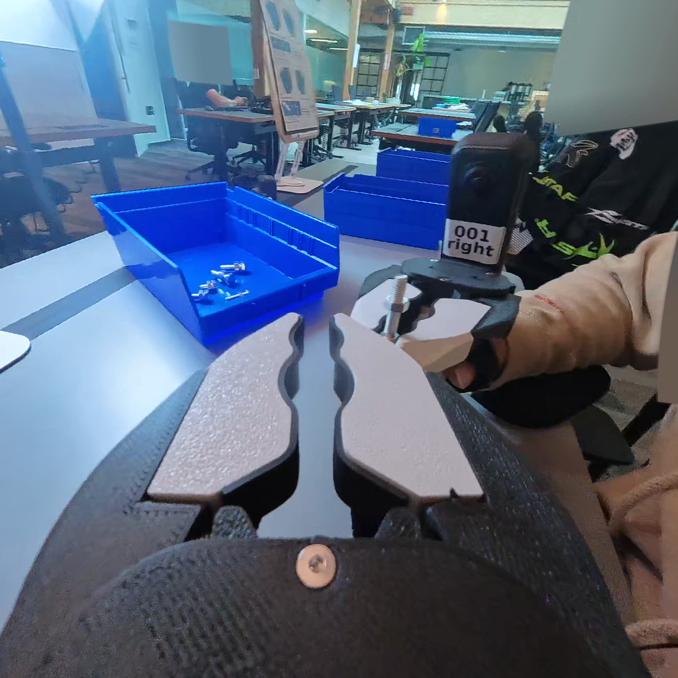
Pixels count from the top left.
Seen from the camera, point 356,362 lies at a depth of 10.0 cm.
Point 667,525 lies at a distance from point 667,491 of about 2.2 cm.
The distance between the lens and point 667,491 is 22.6 cm.
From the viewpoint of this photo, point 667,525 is 21.5 cm away.
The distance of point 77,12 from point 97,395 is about 55.1 cm.
